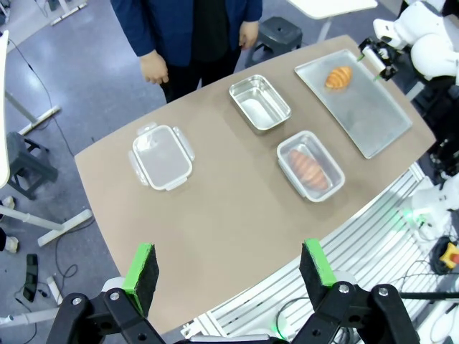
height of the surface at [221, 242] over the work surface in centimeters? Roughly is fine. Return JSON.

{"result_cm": 0}

